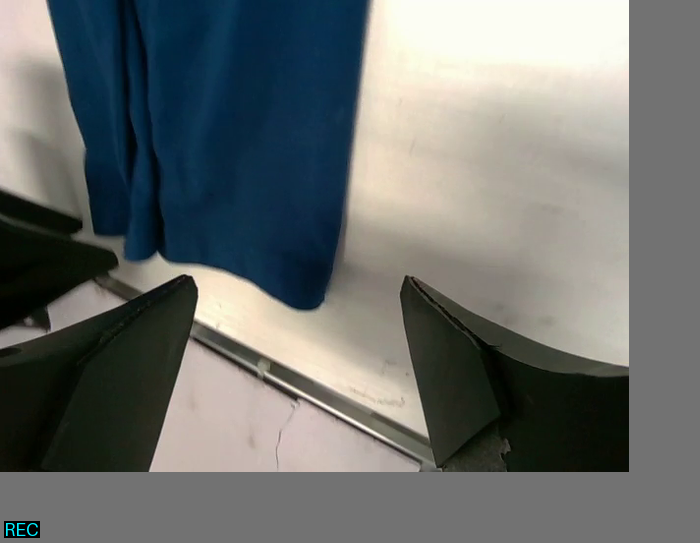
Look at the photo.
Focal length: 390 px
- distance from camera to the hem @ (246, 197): 21.0 centimeters.
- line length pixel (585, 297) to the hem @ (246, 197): 16.5 centimeters.
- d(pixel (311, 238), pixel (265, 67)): 8.5 centimeters.
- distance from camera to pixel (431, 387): 11.3 centimeters.
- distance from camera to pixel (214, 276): 26.0 centimeters.
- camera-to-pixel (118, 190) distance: 25.6 centimeters.
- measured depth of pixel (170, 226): 23.7 centimeters.
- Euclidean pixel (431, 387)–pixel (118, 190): 23.2 centimeters.
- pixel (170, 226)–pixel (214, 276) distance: 4.6 centimeters.
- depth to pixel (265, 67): 17.4 centimeters.
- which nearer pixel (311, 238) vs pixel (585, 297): Pixel (585, 297).
